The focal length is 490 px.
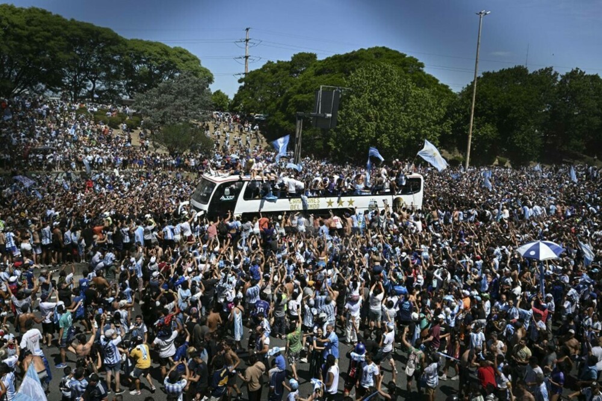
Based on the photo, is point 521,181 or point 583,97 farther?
point 583,97

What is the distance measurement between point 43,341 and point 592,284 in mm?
12031

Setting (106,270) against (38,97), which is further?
(38,97)

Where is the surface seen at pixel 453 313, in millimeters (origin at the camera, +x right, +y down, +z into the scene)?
(3045, 2253, 9773)

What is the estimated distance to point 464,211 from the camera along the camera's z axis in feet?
67.0

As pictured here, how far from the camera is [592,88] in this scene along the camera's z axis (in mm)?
59281

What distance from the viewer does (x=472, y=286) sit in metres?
10.9

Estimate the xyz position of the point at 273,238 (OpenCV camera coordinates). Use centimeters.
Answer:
(-86, 118, 1537)

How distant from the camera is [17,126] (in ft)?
98.4

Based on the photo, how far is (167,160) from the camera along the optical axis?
105 ft

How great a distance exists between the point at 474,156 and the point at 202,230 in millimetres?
42197

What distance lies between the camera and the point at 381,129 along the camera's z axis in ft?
134

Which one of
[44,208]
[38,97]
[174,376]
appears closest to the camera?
[174,376]

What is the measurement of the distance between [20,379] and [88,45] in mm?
49700

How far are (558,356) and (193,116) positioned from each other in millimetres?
40669

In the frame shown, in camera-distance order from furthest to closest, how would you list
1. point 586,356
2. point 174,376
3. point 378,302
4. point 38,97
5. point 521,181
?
1. point 38,97
2. point 521,181
3. point 378,302
4. point 586,356
5. point 174,376

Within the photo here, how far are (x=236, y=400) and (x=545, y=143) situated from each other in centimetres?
6160

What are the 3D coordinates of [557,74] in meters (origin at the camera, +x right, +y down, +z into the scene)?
(32.64, -15.99, 62.41)

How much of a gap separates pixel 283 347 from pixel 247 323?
92 cm

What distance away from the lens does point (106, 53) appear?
5291 cm

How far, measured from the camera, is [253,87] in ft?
192

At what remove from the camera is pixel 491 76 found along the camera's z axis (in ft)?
207

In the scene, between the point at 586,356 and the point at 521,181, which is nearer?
the point at 586,356
